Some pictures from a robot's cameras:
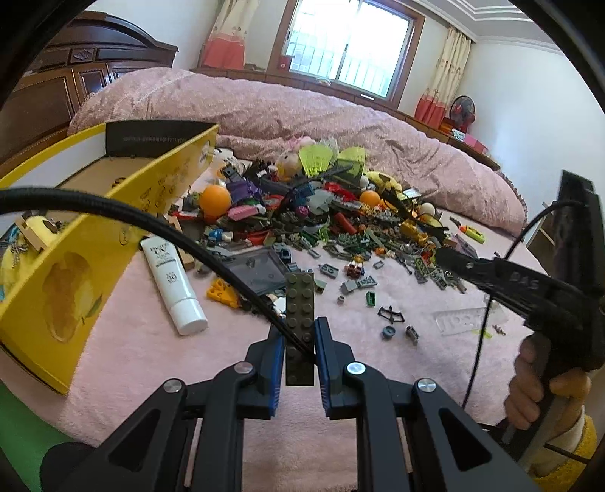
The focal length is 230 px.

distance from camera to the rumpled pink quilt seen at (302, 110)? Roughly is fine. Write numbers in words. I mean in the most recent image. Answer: Fifty-five centimetres.
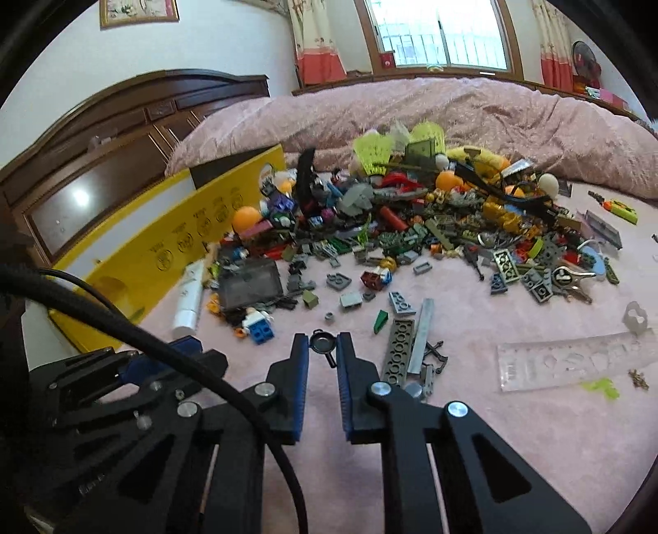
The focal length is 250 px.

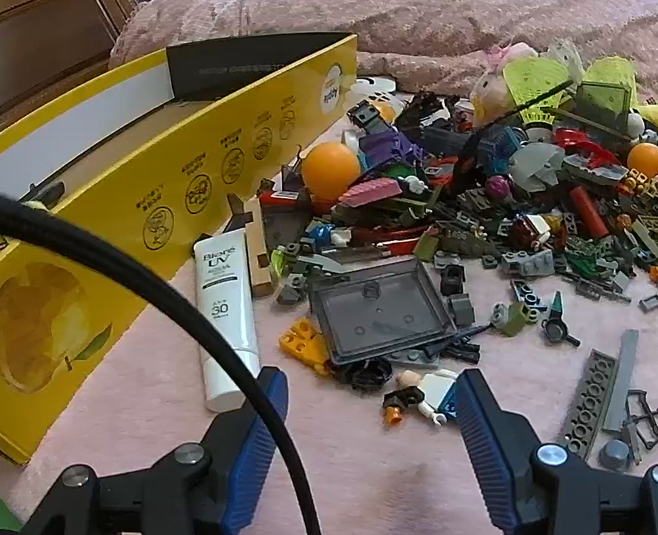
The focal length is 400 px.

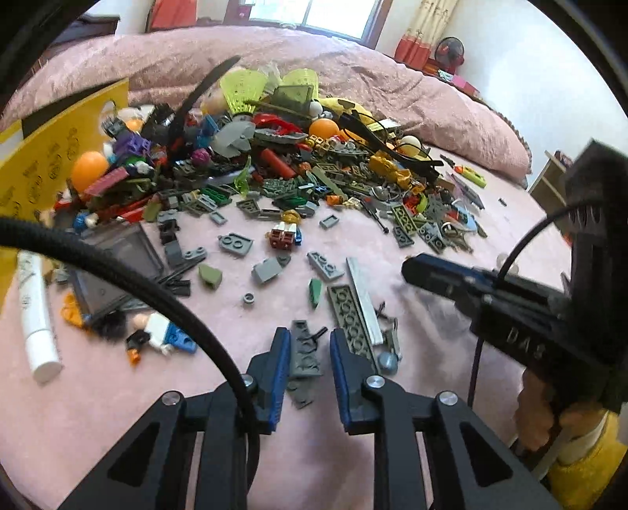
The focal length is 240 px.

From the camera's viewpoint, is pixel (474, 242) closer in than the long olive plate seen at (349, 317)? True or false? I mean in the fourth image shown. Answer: False.
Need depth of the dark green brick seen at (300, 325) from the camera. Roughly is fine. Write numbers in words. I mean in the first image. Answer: Twelve centimetres.
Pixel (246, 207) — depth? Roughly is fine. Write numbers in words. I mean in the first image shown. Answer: Twenty-six centimetres.
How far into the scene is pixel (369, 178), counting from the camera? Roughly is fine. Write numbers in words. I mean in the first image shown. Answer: Forty-four centimetres.
